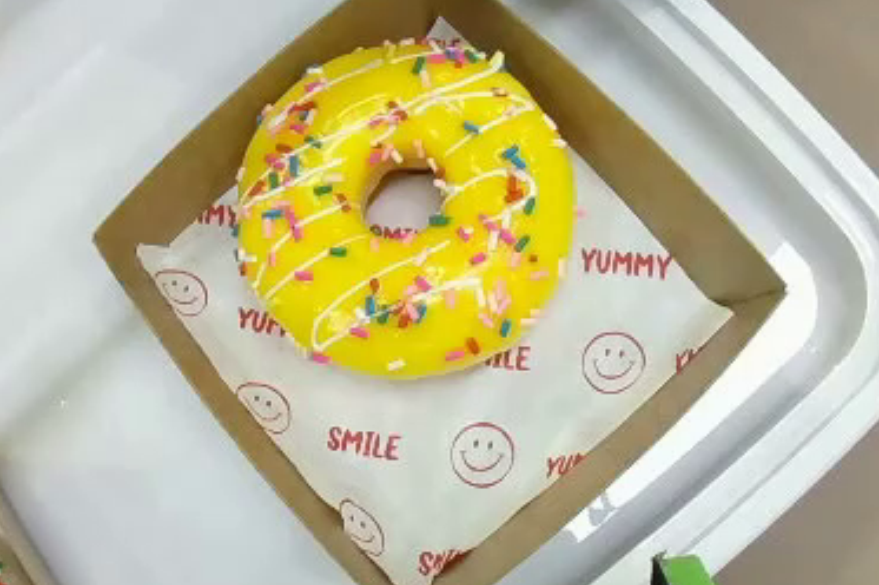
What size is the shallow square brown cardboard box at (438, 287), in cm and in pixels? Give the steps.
Physical size ≈ 14.6 cm
Edge pixels: (249, 81), (612, 477)
Size in pixels = √((612 - 249)² + (477 - 81)²) = 537 px
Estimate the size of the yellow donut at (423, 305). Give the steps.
Physical size ≈ 9.1 cm
Edge pixels: (406, 41), (406, 376)
Size in pixels = 376 - 41 = 335 px
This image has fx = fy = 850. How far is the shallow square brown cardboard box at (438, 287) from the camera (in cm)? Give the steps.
Distance = focal length × physical size / size in pixels = 850 × 14.6 / 537 = 23.1 cm
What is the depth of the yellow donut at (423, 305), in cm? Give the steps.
Distance = focal length × physical size / size in pixels = 850 × 9.1 / 335 = 23.1 cm
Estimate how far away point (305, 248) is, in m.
0.217
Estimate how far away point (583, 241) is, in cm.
23.9
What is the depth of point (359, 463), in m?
0.241
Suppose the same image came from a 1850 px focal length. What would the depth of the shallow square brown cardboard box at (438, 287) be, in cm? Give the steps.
Distance = focal length × physical size / size in pixels = 1850 × 14.6 / 537 = 50.3 cm
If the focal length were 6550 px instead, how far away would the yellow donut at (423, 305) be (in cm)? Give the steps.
Distance = focal length × physical size / size in pixels = 6550 × 9.1 / 335 = 177.9 cm
